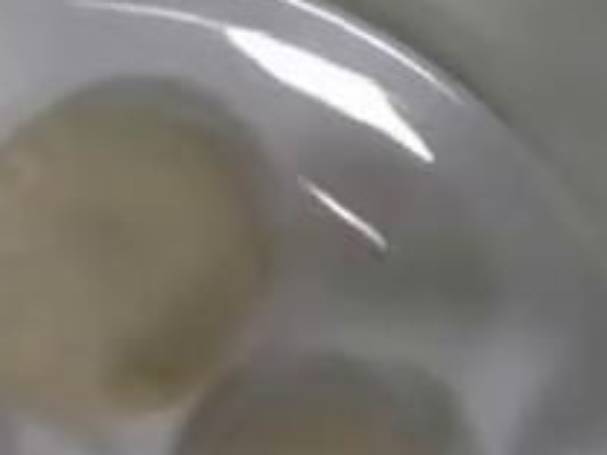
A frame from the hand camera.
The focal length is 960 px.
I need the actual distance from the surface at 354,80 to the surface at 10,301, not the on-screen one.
Approximately 10.5 centimetres

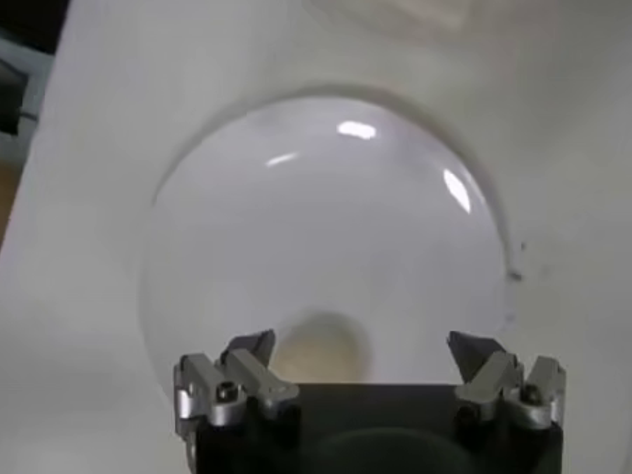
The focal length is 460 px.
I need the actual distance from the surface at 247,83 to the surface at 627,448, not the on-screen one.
Approximately 48.6 centimetres

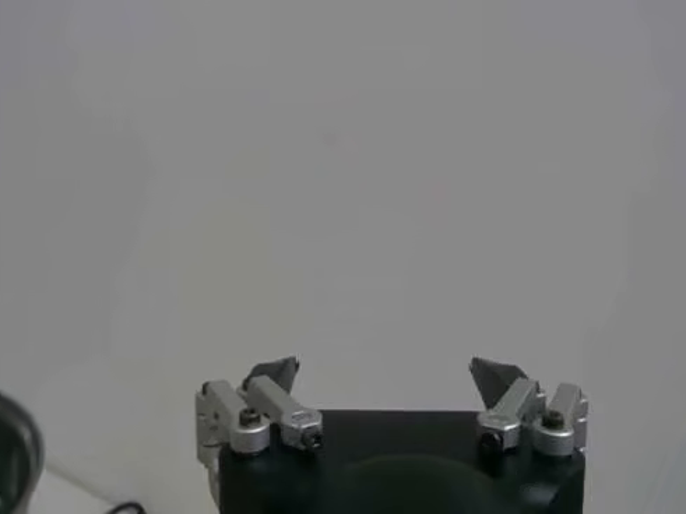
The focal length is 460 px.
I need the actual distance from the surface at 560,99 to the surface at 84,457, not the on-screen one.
Approximately 63.8 centimetres

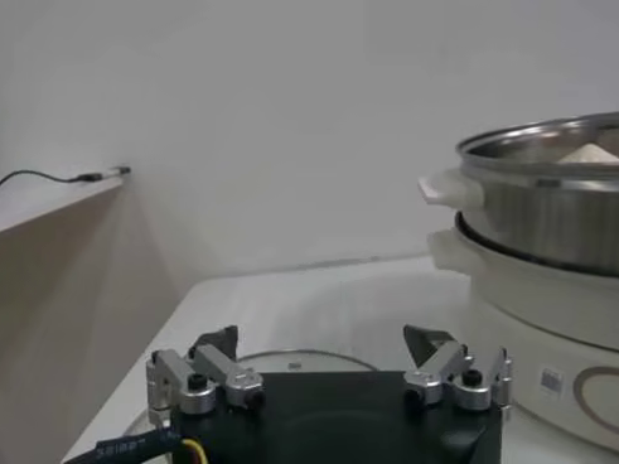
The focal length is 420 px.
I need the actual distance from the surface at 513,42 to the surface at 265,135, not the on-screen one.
Approximately 39.5 centimetres

